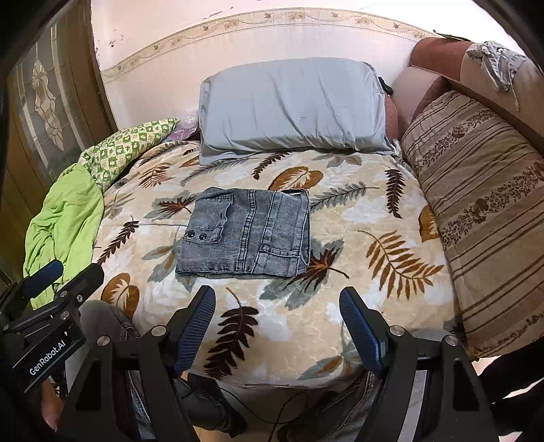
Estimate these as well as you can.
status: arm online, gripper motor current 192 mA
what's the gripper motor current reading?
the gripper motor current is 192 mA.
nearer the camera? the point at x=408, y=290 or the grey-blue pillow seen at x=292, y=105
point at x=408, y=290
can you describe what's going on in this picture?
it's a fisheye view looking down at a bed with a leaf-print cover, with a folded piece of denim lying in the middle. there's a pillow against the far end, a striped brown cushion or fabric on the right and some green cloth on the left. black gripper parts reach in from the bottom of the frame.
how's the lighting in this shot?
bright and fairly even
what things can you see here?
a leaf-print bed cover, folded denim, a grey-blue pillow, green cloths, a brown striped cushion or fabric, and black gripper parts.
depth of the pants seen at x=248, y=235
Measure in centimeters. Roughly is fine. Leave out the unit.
39
